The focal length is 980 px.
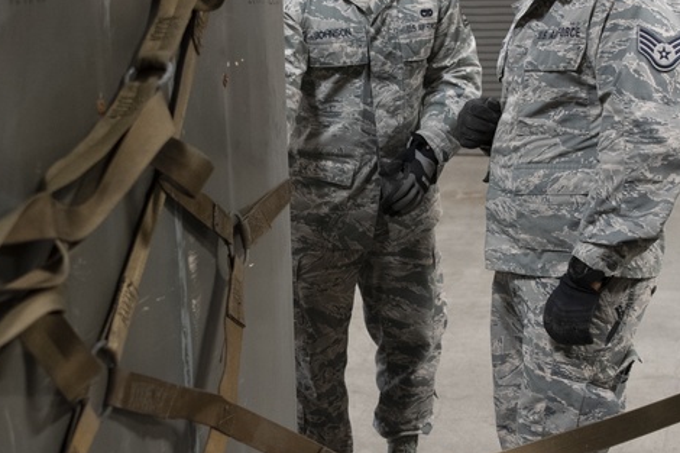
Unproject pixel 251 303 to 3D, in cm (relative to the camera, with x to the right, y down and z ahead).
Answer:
(-15, 13, 161)

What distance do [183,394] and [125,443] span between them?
92 mm

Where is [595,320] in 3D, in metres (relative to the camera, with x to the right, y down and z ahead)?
(0.55, 0.20, 2.12)

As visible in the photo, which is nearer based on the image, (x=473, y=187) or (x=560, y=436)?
(x=560, y=436)

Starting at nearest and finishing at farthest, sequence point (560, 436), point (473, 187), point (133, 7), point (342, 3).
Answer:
1. point (133, 7)
2. point (560, 436)
3. point (342, 3)
4. point (473, 187)

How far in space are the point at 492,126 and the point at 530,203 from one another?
14.0 inches

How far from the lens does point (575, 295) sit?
2063mm

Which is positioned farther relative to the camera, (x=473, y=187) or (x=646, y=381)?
(x=473, y=187)

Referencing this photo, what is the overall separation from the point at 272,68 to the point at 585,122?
2.59 feet

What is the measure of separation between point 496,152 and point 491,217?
0.16 meters

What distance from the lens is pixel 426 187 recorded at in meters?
2.74

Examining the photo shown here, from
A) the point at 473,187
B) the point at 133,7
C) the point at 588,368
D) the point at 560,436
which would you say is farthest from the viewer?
the point at 473,187

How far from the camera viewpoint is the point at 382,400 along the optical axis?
303cm

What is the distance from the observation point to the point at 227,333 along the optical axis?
1377 millimetres

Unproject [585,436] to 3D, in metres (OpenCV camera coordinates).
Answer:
(0.41, 0.35, 1.63)

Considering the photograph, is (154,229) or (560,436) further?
(560,436)

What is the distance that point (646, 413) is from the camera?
1.67 meters

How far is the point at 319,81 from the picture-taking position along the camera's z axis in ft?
9.11

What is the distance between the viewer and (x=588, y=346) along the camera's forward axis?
2141mm

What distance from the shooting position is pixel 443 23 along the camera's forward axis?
288cm

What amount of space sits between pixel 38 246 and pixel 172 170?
10.4 inches

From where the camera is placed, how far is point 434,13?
2816 mm

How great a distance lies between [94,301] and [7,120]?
24 centimetres
